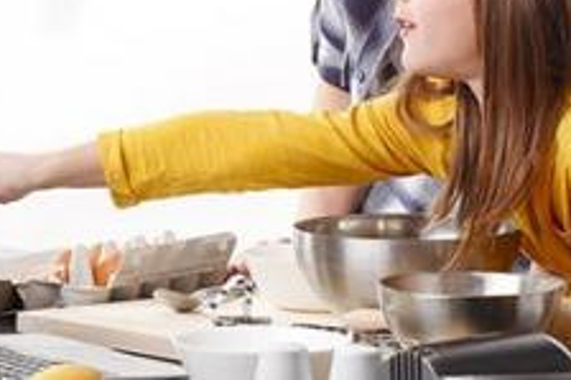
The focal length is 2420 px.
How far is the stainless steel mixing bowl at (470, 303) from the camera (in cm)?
212.1
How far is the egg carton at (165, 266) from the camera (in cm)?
263.1
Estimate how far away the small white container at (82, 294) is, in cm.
256.1
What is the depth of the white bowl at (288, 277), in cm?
248.8
